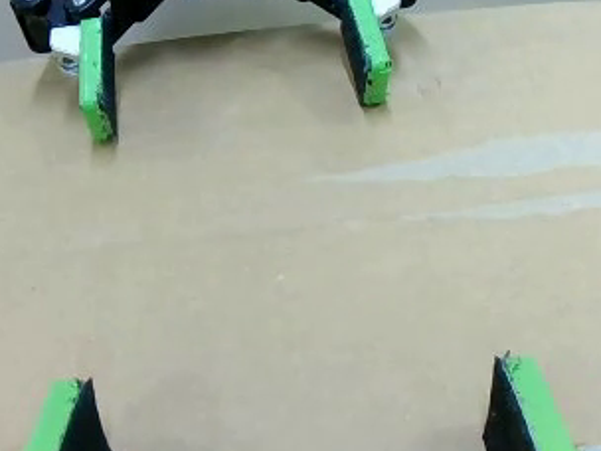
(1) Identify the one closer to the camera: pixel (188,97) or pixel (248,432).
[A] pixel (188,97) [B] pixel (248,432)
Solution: B
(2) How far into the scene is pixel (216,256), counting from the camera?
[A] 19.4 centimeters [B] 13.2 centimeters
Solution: A
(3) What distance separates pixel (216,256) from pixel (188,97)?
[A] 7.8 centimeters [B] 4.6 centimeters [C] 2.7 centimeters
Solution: A
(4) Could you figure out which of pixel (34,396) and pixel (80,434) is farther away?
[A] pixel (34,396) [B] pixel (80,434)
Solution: A
